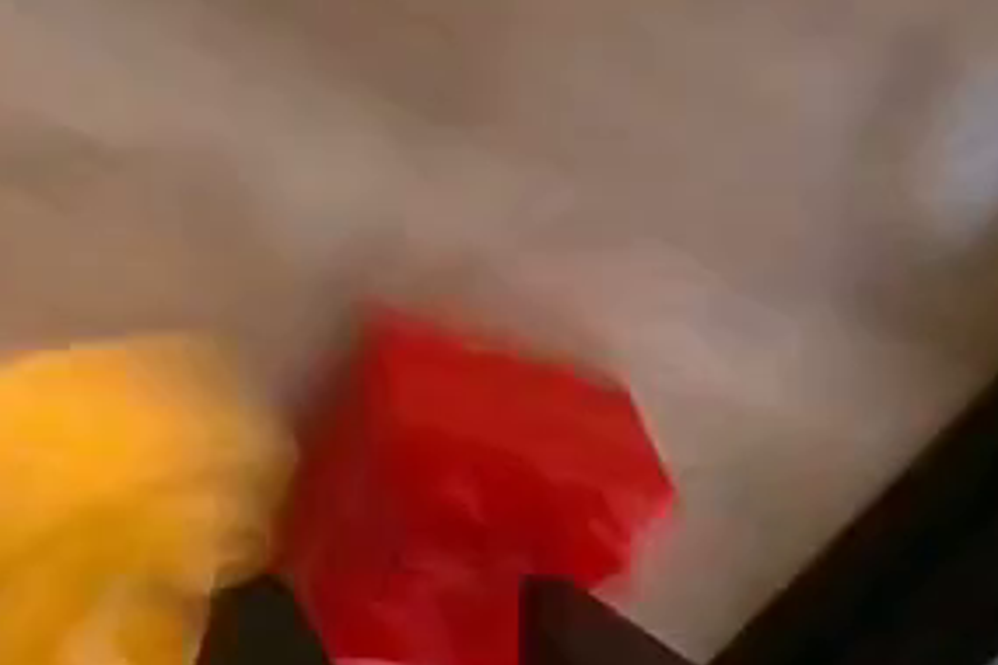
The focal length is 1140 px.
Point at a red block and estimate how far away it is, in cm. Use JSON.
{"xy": [460, 505], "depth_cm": 11.3}
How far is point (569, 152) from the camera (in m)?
0.107
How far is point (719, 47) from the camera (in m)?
0.103
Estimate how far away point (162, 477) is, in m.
0.124
